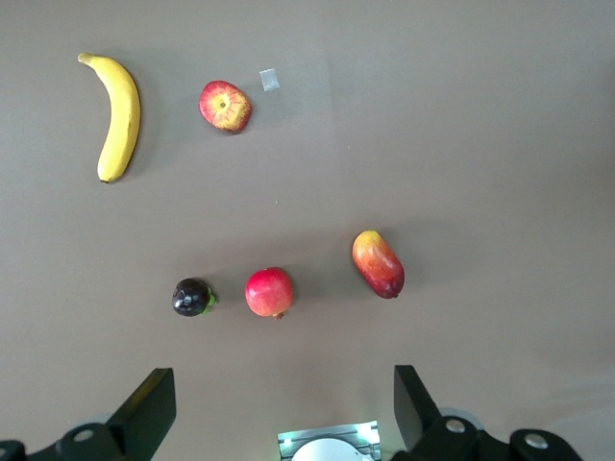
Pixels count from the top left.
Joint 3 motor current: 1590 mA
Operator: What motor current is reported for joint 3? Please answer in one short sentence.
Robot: The reported motor current for joint 3 is 1590 mA.
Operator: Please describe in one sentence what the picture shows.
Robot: The picture shows a banana, an apple and three other fruit-like items spread out on a plain grey surface, with dark robotic gripper fingers at the lower edge.
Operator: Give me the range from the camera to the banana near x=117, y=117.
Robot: ~0.556 m
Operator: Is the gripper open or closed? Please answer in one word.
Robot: Open
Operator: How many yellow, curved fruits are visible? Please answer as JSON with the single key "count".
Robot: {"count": 1}
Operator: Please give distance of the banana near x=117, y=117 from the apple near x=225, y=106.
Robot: ~0.172 m
